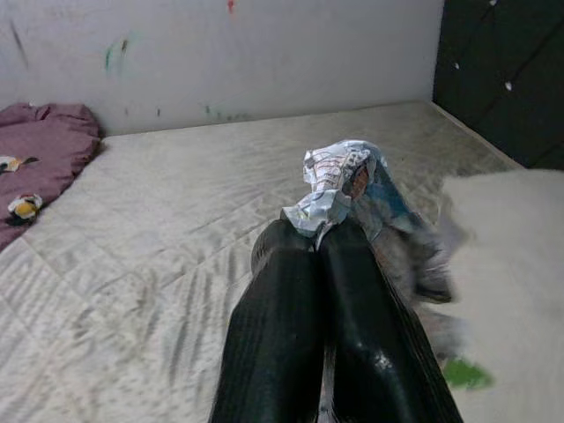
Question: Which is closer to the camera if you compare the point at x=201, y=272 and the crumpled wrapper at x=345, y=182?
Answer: the crumpled wrapper at x=345, y=182

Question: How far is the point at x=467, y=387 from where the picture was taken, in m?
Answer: 0.326 meters

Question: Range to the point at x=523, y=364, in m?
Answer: 0.327 meters

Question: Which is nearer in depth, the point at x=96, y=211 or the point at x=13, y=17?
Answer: the point at x=96, y=211

